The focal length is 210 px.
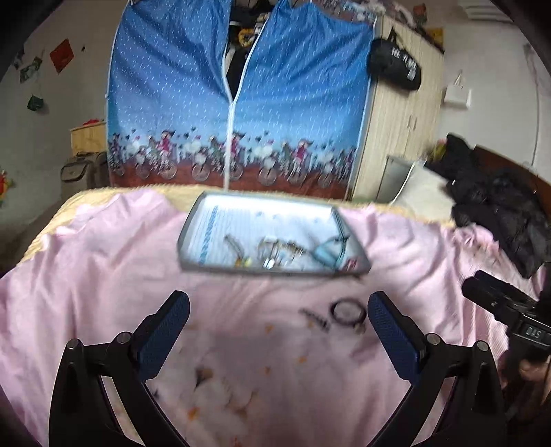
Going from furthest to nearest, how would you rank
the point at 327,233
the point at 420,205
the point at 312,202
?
1. the point at 420,205
2. the point at 312,202
3. the point at 327,233

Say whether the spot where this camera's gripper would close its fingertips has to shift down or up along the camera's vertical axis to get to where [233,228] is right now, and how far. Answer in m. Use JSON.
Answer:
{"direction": "up", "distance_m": 0.042}

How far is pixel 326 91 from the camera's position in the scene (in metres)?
0.929

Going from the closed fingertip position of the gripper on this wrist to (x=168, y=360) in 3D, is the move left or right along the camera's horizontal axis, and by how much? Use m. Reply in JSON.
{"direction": "left", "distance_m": 0.112}

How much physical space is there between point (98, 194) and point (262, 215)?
52.0cm

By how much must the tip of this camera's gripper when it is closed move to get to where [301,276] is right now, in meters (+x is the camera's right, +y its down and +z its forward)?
(0.042, 0.041, 0.215)

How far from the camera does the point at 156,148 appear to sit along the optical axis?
3.082 feet

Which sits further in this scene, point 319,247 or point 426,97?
point 426,97

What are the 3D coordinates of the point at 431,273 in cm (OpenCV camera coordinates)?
(35.2, 9.5, 38.0)

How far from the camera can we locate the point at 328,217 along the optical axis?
0.558 m

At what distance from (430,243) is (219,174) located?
3.371ft

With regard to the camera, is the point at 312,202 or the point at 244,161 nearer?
the point at 312,202

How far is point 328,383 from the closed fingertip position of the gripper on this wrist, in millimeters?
144

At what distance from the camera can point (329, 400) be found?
158 millimetres

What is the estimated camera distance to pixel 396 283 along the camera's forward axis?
14.25 inches

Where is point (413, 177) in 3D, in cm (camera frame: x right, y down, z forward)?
(71.1, -28.4, 90.8)

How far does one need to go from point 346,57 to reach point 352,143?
0.548 metres

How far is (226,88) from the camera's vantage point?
859mm

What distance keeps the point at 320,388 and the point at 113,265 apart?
33.4 cm

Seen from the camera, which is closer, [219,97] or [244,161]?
[219,97]

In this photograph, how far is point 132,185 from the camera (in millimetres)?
1020

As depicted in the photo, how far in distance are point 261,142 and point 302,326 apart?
0.972 meters

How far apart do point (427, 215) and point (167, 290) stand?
0.996 meters

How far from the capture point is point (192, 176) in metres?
1.072

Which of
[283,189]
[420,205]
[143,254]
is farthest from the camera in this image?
[283,189]

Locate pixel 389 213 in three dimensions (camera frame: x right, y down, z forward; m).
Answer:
(0.401, -0.064, 0.674)

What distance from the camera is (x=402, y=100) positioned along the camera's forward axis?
1040 millimetres
